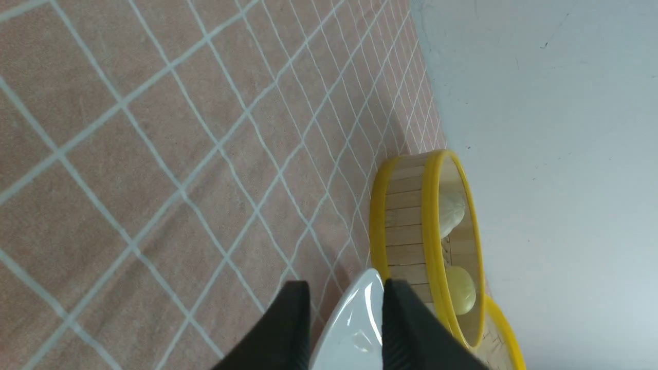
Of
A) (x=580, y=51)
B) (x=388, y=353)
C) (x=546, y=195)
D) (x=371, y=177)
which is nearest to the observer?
(x=388, y=353)

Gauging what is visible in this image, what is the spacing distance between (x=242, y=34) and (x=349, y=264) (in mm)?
201

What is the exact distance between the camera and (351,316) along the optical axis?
0.35m

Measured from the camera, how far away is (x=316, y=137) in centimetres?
36.7

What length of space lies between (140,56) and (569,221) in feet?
2.78

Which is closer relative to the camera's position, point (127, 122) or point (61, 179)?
point (61, 179)

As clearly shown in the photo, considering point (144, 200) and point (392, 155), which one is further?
point (392, 155)

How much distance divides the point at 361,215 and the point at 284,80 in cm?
15.1

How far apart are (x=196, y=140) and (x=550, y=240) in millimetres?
834

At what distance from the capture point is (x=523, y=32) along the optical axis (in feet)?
2.32

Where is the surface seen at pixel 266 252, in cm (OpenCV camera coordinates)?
(-4.0, 3.8, 28.4)

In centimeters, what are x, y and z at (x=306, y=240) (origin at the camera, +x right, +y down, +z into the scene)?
(-1.8, 3.5, 33.0)

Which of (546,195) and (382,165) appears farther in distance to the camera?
(546,195)

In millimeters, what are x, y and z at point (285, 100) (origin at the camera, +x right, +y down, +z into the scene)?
(-33, -64, 329)

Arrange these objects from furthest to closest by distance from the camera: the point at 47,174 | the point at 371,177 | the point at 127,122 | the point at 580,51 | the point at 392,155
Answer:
the point at 580,51 → the point at 392,155 → the point at 371,177 → the point at 127,122 → the point at 47,174

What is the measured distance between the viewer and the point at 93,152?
7.36 inches

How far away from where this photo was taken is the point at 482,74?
76.0cm

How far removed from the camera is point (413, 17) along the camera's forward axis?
733mm

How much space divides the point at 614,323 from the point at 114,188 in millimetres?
1068

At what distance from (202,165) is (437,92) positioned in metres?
0.62

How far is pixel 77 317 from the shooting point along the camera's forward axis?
17.2cm

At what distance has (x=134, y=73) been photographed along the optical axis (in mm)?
211

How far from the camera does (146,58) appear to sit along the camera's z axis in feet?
0.71
